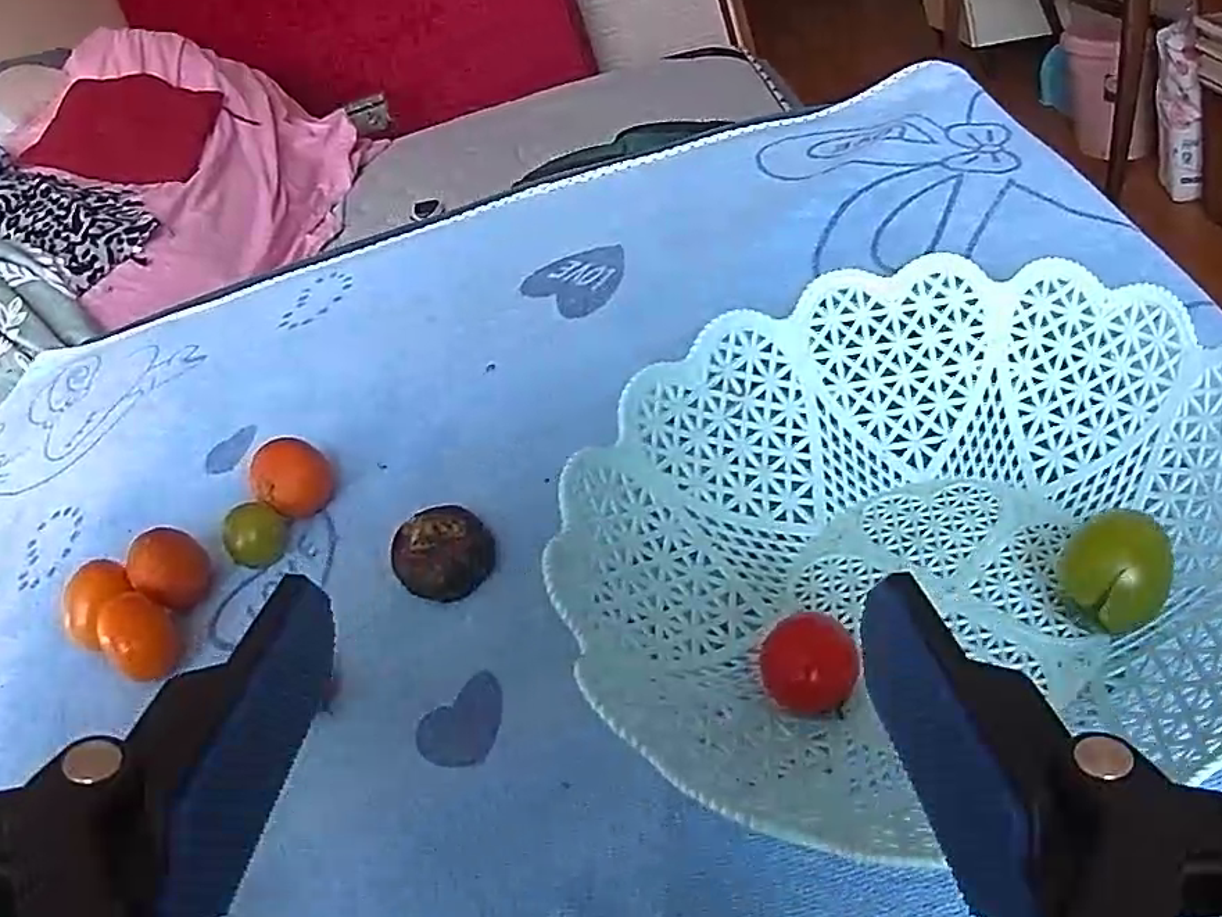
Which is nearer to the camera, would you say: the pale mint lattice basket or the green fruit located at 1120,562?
the green fruit
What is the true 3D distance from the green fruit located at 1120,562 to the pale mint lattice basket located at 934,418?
0.099m
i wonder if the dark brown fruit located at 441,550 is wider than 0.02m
yes
